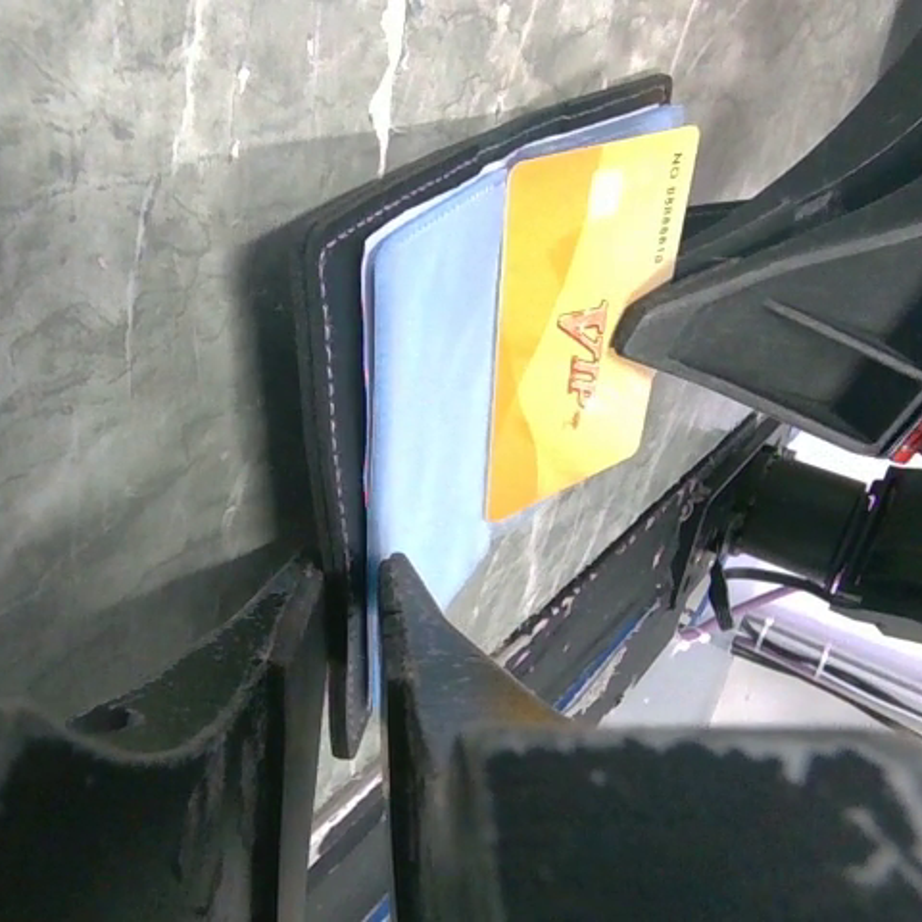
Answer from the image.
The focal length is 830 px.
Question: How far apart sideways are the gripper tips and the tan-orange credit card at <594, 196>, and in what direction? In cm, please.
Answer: I'd say 4.8 centimetres right.

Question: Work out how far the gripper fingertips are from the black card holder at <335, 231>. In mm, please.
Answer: Approximately 59 millimetres.

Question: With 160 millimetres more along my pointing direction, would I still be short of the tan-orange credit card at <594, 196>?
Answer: no

